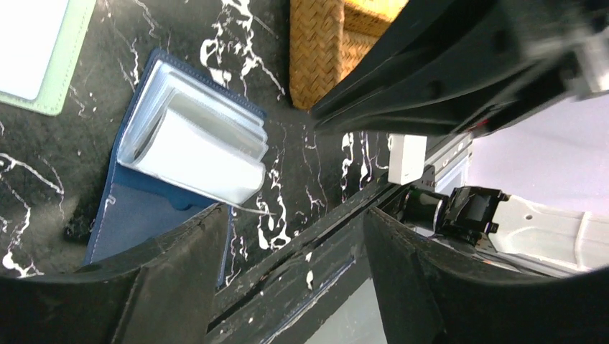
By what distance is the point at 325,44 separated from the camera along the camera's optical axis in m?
0.26

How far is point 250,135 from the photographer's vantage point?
0.25 meters

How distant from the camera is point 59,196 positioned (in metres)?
0.19

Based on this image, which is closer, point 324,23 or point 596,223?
point 324,23

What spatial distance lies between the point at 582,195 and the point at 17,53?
0.80m

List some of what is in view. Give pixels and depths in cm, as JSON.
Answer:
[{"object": "card holder", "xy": [188, 153], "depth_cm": 21.3}]

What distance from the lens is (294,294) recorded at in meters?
0.37

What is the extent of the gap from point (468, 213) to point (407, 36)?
353 mm

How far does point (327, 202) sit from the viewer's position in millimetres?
381

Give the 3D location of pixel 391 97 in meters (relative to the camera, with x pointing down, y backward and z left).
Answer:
(-0.037, -0.148, -0.044)

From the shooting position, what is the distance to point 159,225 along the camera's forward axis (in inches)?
8.61

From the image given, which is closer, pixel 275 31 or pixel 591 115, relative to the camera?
pixel 275 31

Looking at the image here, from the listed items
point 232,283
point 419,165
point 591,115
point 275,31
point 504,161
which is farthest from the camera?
point 504,161

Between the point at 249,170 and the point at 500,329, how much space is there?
0.21 meters

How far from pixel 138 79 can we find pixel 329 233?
28.1 centimetres

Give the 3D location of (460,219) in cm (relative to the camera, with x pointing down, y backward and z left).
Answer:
(6.1, -42.0, -22.1)

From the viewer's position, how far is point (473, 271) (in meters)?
0.07

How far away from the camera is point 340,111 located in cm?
17.5
